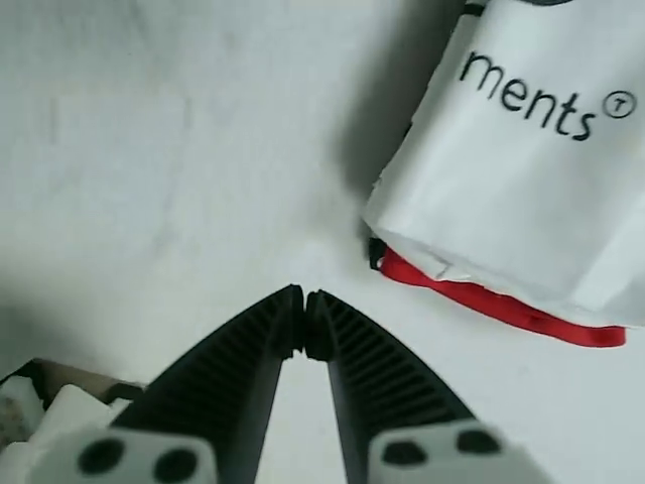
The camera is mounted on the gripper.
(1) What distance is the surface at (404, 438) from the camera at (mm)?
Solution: About 78 millimeters.
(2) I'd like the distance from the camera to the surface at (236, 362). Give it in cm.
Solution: About 10.3 centimeters.
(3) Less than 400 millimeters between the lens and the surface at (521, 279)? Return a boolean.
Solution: True
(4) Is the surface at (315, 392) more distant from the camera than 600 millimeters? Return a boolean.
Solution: False
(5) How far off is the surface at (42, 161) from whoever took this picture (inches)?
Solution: About 8.6 inches.
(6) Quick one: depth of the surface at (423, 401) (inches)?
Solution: About 3.5 inches.
